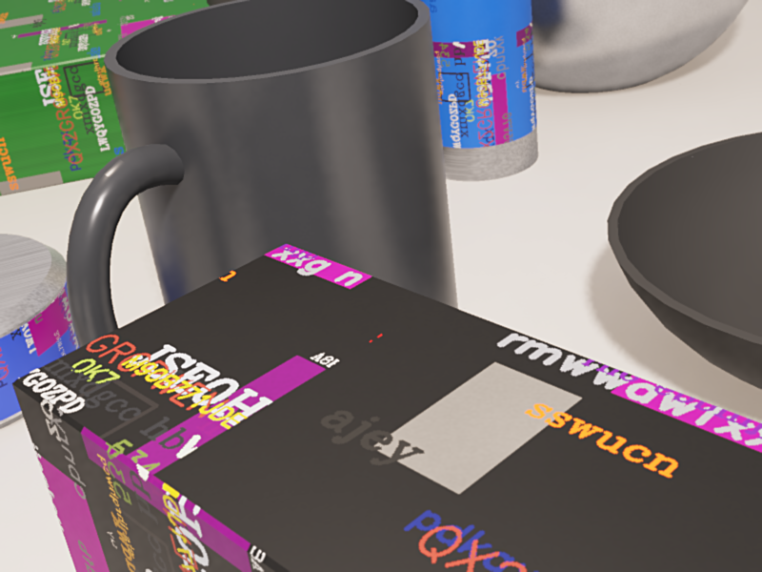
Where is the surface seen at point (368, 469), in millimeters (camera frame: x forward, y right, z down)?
(151, -2, 26)

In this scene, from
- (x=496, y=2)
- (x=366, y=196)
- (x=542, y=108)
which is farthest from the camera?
(x=542, y=108)

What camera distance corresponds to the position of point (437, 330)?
18.3 centimetres

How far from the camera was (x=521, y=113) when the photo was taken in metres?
0.43

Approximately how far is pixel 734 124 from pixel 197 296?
0.33 m

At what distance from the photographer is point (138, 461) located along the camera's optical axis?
16.0 cm

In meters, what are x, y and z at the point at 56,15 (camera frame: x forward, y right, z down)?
(0.559, -0.172, -0.144)

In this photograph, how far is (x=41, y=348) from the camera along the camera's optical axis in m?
0.32

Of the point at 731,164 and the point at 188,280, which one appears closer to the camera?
the point at 188,280

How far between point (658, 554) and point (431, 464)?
0.114ft

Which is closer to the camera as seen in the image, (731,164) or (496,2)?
(731,164)

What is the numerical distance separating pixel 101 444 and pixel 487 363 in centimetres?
6.3

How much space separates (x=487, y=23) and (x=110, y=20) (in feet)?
0.72

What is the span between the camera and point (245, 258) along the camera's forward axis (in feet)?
0.84

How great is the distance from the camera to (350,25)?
30.5cm

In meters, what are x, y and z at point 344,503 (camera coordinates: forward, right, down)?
(0.145, -0.005, 0.030)

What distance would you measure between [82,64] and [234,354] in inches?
12.89

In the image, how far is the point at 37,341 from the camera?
0.32m

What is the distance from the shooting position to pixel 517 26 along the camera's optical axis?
0.41m

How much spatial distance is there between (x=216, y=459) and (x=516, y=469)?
0.04 metres

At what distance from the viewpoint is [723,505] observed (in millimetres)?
136

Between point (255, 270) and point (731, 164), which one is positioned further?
point (731, 164)

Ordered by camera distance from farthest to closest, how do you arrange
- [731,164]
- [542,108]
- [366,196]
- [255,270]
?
[542,108] > [731,164] > [366,196] > [255,270]
